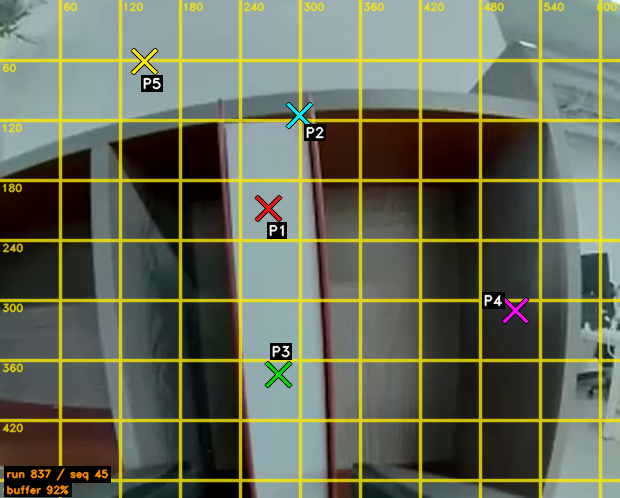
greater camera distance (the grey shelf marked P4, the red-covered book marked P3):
the grey shelf
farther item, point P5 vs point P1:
point P5
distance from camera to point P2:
0.15 m
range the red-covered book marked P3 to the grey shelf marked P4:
0.17 m
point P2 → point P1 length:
0.06 m
